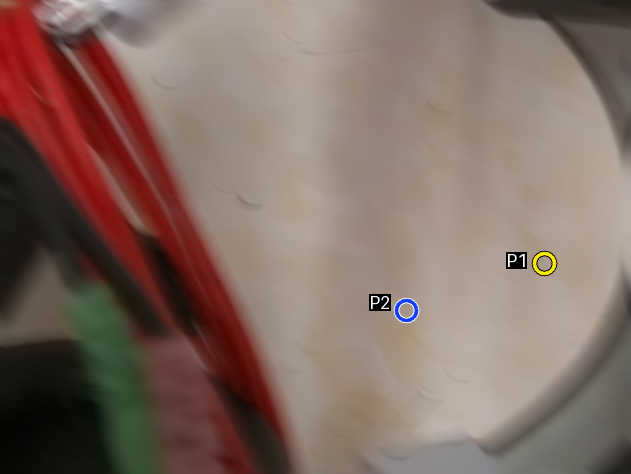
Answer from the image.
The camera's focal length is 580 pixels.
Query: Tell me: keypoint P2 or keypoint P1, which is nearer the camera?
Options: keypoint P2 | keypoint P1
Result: keypoint P2
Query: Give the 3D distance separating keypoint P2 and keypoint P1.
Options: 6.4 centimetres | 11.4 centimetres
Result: 11.4 centimetres
